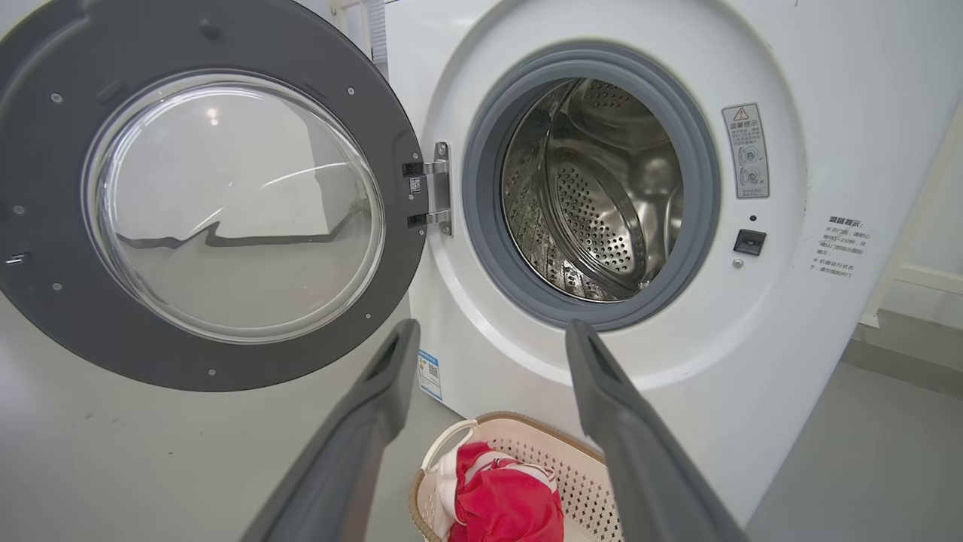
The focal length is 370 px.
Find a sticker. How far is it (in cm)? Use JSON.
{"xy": [743, 123], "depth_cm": 32.0}
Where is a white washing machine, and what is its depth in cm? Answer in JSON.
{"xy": [212, 205], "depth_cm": 39.9}
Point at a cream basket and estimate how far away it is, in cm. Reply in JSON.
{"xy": [513, 433], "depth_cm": 61.2}
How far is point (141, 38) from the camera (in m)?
0.33
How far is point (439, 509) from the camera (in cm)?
52.3
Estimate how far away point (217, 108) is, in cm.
37.1
